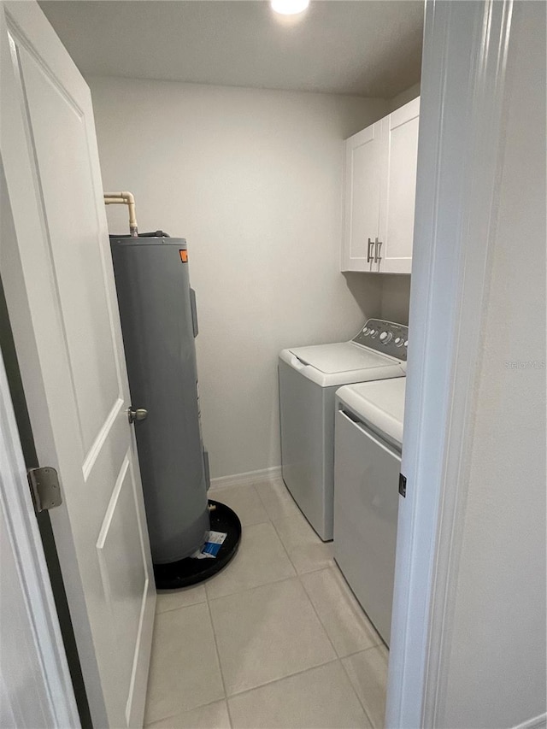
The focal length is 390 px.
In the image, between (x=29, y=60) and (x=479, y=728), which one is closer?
(x=29, y=60)

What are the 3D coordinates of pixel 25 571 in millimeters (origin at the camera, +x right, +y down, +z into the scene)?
(-424, 353, 669)

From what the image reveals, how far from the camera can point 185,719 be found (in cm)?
130

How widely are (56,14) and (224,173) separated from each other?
93 centimetres

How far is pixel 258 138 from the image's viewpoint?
2.16 metres

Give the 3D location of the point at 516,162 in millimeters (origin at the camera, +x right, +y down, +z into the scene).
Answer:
(434, -360, 701)

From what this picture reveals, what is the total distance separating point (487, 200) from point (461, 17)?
294mm

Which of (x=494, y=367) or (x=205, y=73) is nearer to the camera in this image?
(x=494, y=367)

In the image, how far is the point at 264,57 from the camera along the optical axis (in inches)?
69.3

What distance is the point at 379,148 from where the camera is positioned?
1.95 meters

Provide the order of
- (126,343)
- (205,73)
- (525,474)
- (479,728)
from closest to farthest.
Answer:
(525,474) → (479,728) → (126,343) → (205,73)

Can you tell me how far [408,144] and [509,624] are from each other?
5.90ft

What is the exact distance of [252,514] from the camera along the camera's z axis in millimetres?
2340

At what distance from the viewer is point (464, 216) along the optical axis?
0.69 meters

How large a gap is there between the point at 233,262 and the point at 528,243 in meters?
1.73

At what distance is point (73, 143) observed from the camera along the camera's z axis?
973 mm

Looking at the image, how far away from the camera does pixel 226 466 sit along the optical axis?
8.46 feet

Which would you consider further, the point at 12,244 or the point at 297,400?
the point at 297,400

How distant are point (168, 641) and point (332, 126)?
8.83 feet

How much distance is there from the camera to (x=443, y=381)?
77 centimetres

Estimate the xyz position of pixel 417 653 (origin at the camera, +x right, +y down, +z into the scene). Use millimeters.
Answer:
(359, 721, 979)

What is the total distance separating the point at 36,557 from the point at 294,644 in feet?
4.13

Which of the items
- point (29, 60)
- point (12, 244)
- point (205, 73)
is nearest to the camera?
point (12, 244)
